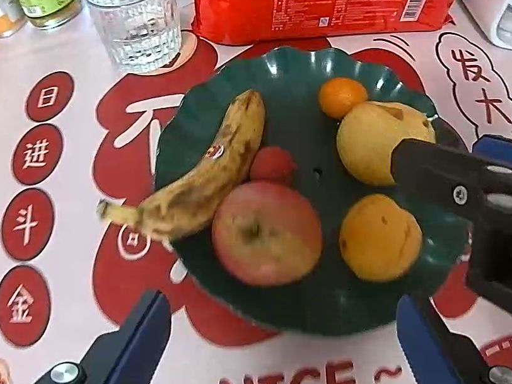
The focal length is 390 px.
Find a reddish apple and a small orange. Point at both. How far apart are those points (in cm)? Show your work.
Reddish apple: at (265, 229), depth ≈ 21.5 cm
Small orange: at (342, 93), depth ≈ 29.1 cm
Difference across the image ≈ 11.4 cm
Depth difference = 29.1 − 21.5 = 7.6 cm
Distance = √(difference across the image² + depth difference²) = √(11.4² + 7.6²) = 13.7 cm
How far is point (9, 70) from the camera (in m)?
0.336
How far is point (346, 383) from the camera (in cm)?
23.5
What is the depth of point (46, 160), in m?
0.292
